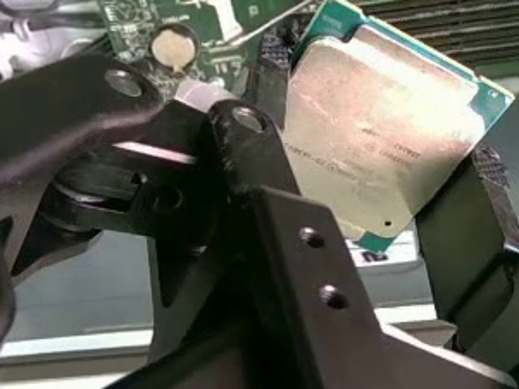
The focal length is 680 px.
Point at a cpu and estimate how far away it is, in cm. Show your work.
Position in the image: (385, 111)
Endpoints: (288, 85), (447, 176)
Span in the image = √((447 - 288)² + (176 - 85)²) = 183 px
Actual span ≈ 3.9 cm
Distance = focal length × actual span / span in the image = 680 × 3.9 / 183 = 14.5 cm
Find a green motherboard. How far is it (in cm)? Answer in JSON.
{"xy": [223, 16], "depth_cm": 31.7}
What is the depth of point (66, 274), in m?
0.258
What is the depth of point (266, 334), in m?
0.079
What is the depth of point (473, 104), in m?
0.142
